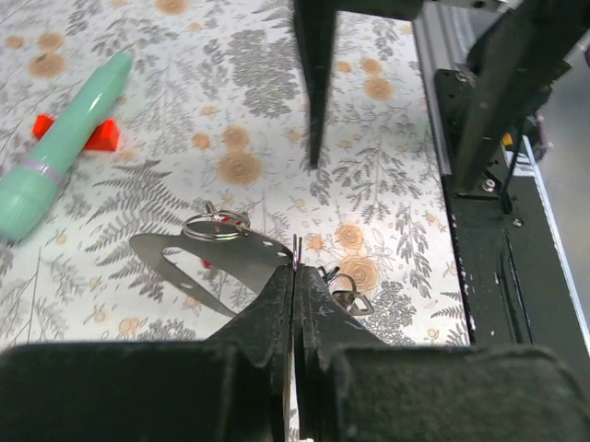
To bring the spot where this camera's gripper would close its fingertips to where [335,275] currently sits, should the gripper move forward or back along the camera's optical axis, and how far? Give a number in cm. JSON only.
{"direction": "forward", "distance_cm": 24.8}

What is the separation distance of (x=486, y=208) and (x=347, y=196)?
16.4cm

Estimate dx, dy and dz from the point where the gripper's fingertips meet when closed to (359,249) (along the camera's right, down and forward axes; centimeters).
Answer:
(6.6, 0.9, 26.5)

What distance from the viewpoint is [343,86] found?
515mm

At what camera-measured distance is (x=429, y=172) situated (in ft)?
1.538

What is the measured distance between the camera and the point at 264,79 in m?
0.504

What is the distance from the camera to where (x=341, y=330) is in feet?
0.273

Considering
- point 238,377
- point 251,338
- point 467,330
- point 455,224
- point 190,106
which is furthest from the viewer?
point 190,106

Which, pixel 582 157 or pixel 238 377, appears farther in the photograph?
pixel 582 157

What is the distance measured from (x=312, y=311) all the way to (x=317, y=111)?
0.093m

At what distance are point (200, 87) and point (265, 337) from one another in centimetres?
46.0

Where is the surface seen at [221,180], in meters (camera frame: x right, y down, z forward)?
(-0.079, -0.043, 0.432)

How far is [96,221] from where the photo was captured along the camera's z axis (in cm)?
39.4

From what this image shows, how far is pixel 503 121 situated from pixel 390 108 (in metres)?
0.375

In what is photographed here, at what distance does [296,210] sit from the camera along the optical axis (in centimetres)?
42.5

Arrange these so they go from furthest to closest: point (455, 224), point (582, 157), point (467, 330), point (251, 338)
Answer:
point (582, 157), point (455, 224), point (467, 330), point (251, 338)

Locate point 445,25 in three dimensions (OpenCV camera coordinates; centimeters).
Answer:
(23.0, -29.8, 59.6)

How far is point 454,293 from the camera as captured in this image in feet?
1.322

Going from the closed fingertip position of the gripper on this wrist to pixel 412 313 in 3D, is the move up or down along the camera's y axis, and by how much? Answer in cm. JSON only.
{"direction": "down", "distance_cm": 7.2}

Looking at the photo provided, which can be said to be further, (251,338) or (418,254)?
(418,254)

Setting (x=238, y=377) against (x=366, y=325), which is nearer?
(x=238, y=377)

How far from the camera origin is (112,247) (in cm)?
38.5

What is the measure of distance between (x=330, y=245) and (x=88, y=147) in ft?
0.907

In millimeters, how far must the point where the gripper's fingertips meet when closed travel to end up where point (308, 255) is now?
256

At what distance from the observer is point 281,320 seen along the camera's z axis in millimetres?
90

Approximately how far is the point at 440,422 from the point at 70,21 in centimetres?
62.6

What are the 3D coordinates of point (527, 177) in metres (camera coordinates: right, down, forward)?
(0.287, -0.054, 0.479)
